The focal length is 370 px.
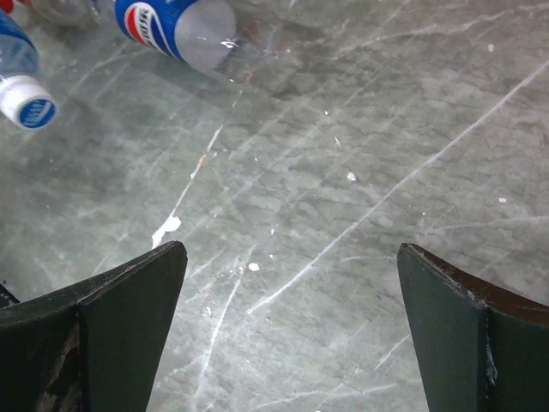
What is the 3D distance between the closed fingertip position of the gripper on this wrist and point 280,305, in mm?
121

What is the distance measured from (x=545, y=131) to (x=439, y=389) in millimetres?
199

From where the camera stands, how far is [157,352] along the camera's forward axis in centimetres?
12.6

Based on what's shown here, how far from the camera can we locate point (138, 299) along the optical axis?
112 millimetres

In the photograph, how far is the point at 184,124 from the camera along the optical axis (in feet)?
1.056

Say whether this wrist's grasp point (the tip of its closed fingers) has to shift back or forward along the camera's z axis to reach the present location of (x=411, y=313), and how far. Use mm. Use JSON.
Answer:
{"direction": "back", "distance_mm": 21}

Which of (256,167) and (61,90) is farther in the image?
(61,90)

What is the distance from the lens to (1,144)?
0.399 meters

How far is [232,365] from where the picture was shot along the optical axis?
26.3 centimetres

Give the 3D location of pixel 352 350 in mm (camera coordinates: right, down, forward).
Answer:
(50, 93, 236)

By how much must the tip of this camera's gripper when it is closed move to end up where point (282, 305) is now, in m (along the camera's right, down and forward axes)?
(-0.001, 0.051, 0.109)

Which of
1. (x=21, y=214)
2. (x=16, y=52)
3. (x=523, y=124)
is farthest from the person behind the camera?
(x=21, y=214)

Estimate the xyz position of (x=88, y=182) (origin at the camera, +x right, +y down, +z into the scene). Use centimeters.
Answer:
(-16.5, -2.1, 34.6)

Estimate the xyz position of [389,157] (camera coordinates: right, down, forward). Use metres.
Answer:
(0.080, -0.034, 0.253)

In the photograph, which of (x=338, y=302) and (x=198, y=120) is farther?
(x=198, y=120)

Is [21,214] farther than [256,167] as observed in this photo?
Yes

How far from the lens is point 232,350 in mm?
265

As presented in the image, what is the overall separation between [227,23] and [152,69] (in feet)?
0.310

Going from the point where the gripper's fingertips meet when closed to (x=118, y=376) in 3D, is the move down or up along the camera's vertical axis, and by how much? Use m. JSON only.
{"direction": "down", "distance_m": 0.027}

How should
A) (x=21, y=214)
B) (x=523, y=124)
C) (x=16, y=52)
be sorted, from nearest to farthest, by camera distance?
(x=523, y=124) < (x=16, y=52) < (x=21, y=214)

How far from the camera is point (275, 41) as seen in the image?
307mm

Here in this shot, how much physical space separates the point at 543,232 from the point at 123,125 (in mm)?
339

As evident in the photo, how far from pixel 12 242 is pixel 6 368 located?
359 mm

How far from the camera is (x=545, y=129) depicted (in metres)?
0.221

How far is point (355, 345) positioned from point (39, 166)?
13.11 inches

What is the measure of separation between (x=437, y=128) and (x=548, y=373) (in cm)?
21.7

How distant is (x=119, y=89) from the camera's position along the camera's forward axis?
35.7 cm
